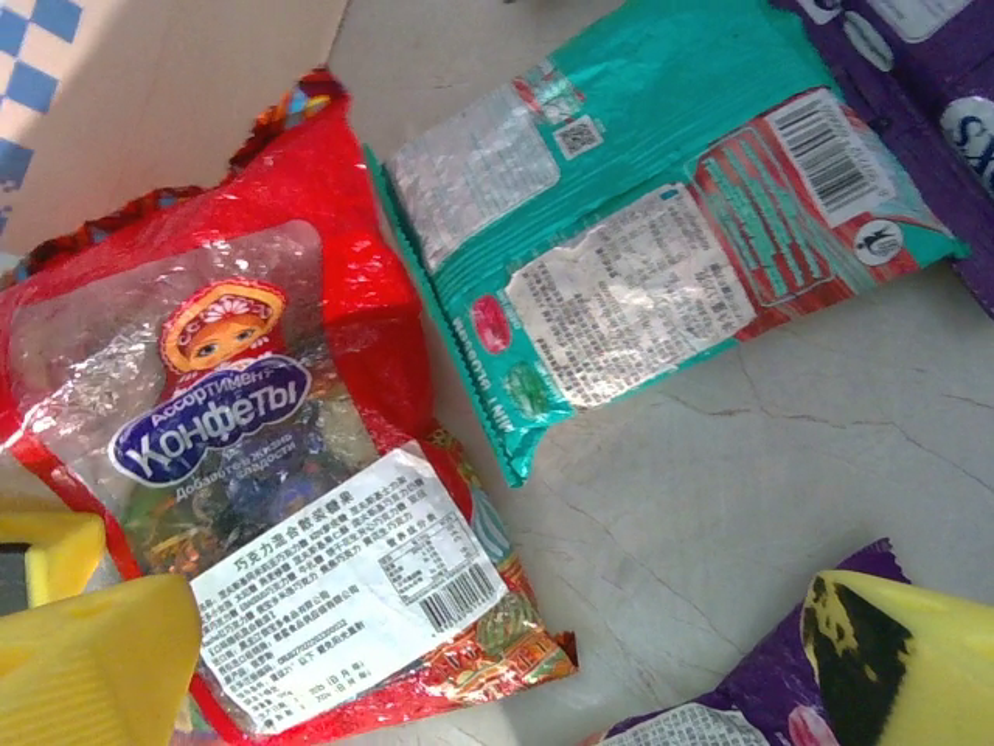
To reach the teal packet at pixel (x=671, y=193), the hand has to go right.
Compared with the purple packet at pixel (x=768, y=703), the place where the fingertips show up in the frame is higher.
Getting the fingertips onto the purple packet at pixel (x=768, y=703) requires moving 8 cm to the right, 9 cm down and 4 cm forward.
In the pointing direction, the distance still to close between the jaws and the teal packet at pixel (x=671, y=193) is 11 cm.
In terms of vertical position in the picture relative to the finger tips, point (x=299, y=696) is further down.
